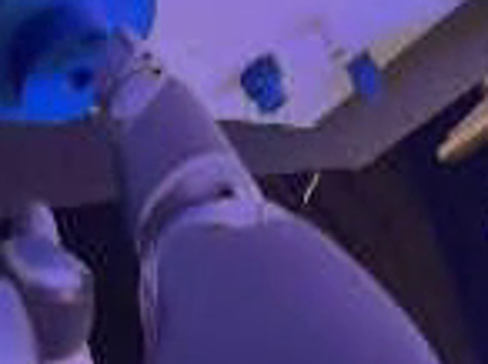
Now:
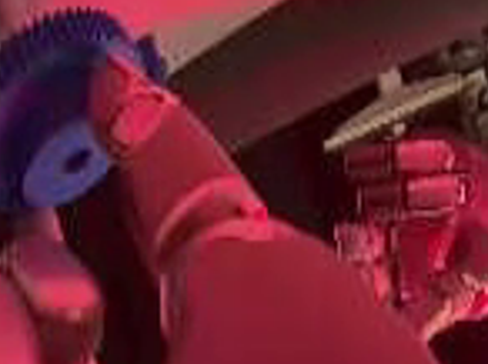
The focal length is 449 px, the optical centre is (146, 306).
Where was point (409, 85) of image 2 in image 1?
out of view
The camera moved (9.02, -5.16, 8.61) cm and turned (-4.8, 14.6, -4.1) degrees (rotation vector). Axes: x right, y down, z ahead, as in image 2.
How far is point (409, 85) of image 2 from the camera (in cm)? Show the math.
Match in image 1: out of view, so can't triangulate
Estimated depth: about 129.9 cm
